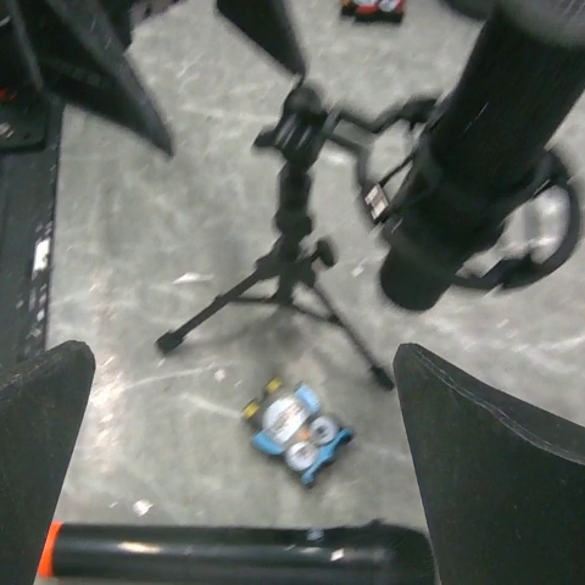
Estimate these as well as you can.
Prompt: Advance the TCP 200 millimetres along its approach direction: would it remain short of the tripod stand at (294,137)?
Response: no

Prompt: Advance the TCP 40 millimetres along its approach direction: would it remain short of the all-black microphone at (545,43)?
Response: yes

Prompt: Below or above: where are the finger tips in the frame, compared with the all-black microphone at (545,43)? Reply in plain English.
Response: In the frame, the finger tips are below the all-black microphone at (545,43).

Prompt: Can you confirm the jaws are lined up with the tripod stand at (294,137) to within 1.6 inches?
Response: yes

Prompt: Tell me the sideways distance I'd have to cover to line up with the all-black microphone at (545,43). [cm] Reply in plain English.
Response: The TCP must translate sideways to align with the all-black microphone at (545,43), by 9.0 centimetres right.

